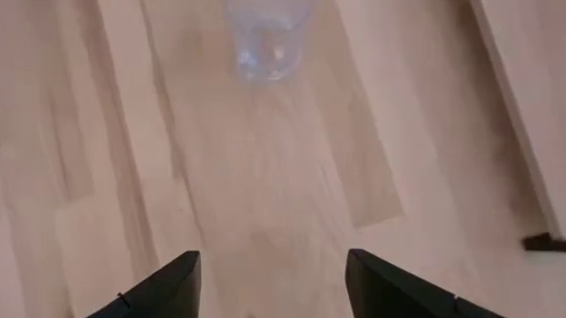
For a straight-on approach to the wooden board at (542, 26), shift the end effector 241 millimetres right and 84 millimetres up.
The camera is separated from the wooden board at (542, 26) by 303 millimetres.
